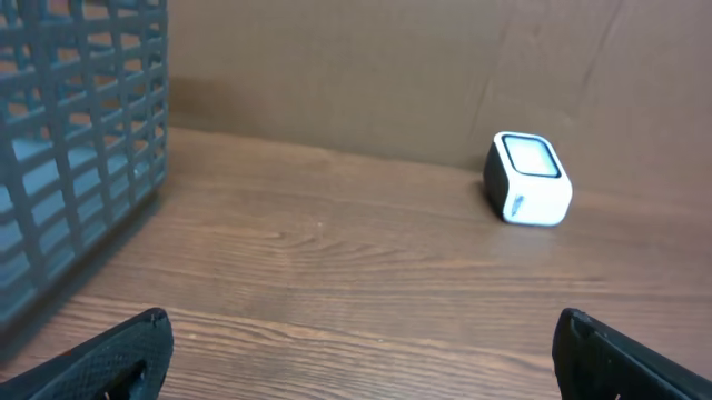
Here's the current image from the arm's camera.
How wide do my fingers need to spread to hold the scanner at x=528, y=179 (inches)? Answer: Around 4.7 in, I'd say.
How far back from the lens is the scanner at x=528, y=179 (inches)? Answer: 18.3 in, roughly.
